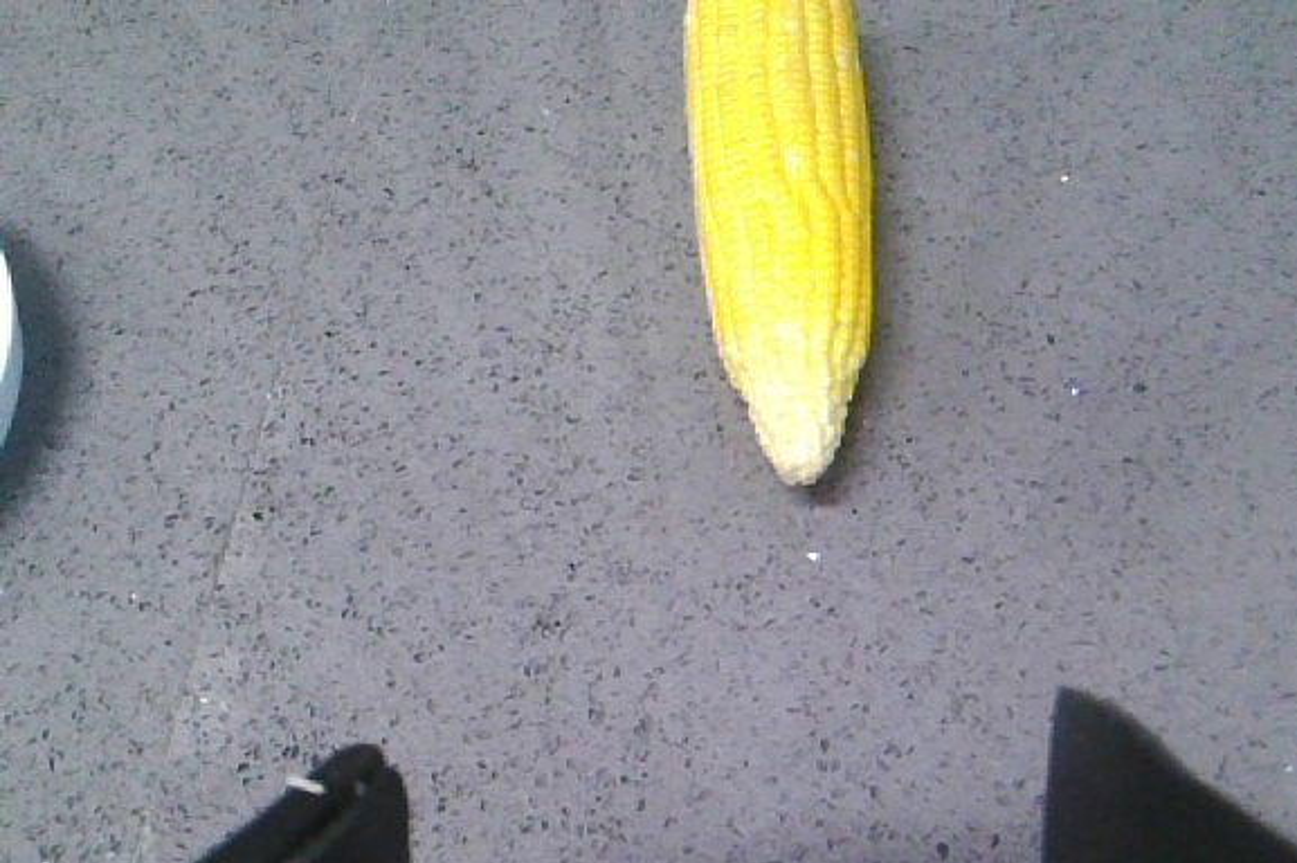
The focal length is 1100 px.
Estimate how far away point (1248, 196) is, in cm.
33.4
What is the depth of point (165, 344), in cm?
31.6
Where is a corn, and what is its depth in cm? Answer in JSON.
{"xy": [772, 66], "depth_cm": 30.1}
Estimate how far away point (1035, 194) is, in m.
0.337
